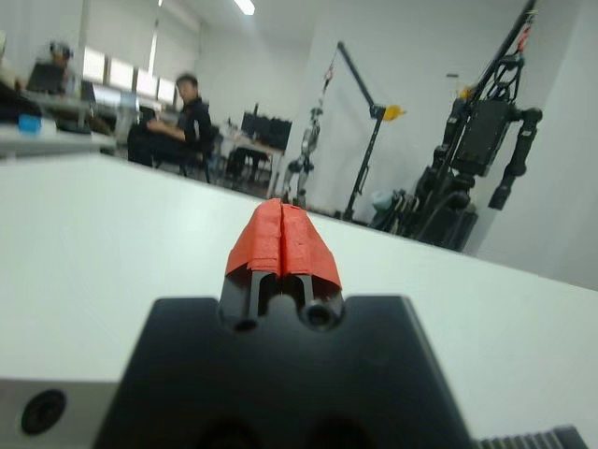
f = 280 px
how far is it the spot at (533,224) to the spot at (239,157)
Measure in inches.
137.4 in
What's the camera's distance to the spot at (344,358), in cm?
5.0 cm
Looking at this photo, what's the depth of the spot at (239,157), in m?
4.230 m
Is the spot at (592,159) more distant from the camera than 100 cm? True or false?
true
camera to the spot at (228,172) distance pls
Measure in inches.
169.0 in
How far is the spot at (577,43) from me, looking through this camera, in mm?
1930 mm
